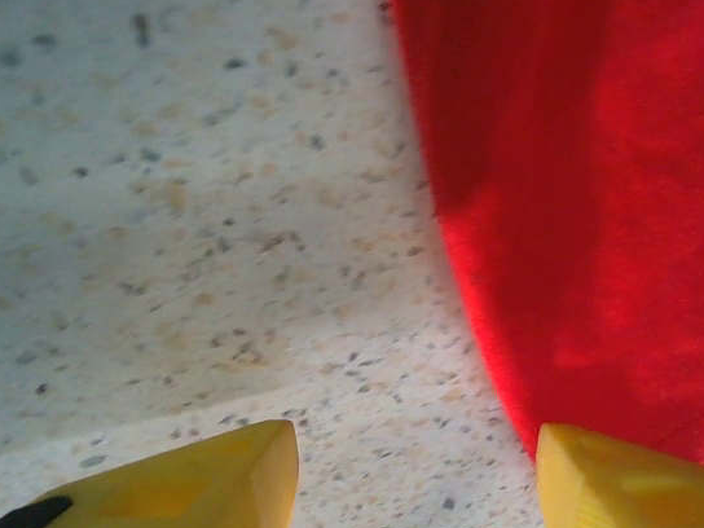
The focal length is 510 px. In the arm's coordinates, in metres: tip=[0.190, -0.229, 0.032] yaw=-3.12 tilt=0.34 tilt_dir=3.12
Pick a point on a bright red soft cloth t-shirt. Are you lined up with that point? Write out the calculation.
Bright red soft cloth t-shirt: at (620, 109)
Where the gripper would land: (382, 375)
Offset right in the image ≈ 0.050 m
Offset up in the image ≈ 0.054 m
Image right, in the arm's axes = (cos(yaw), sin(yaw)) = (cos(-3.12), sin(-3.12)) = (-1.000, -0.022)
Image up, in the arm's axes = (-sin(yaw), cos(yaw)) = (0.022, -1.000)
Move = offset right × image right + offset up × image up = 0.050 × (-1.000, -0.022) + 0.054 × (0.022, -1.000) = (-0.049, -0.055) m
Target = tip + move = (0.190, -0.229) + (-0.049, -0.055) = (0.141, -0.284) m
Length of the move = √((-0.049)² + (-0.055)²) = 0.074 m
Lined up (within 0.02 m)? 0.074 ≥ 0.02, so no
